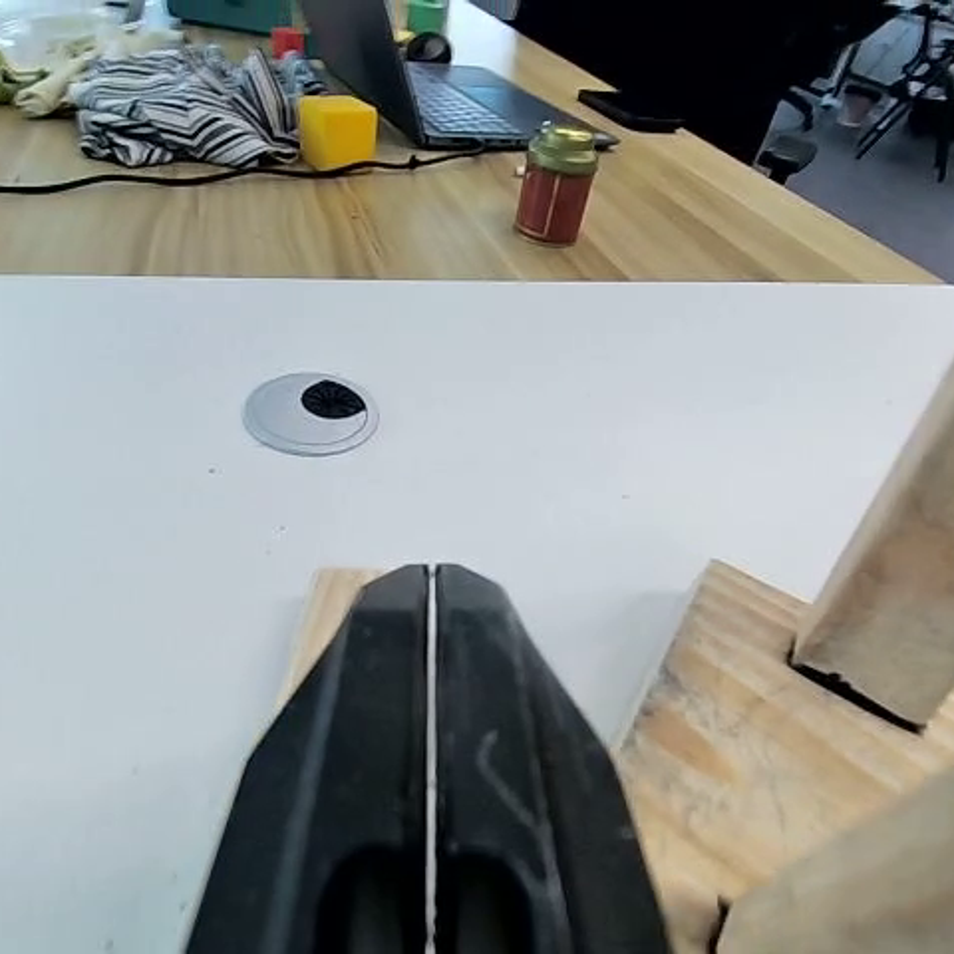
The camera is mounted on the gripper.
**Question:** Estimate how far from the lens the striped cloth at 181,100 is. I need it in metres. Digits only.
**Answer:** 0.474

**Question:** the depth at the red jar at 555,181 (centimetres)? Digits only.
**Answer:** 43.9

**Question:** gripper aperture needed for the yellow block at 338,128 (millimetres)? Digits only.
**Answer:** 65

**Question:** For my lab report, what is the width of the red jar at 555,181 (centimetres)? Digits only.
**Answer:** 5.0

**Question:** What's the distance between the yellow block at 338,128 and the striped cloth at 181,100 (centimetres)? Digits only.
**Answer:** 12.3

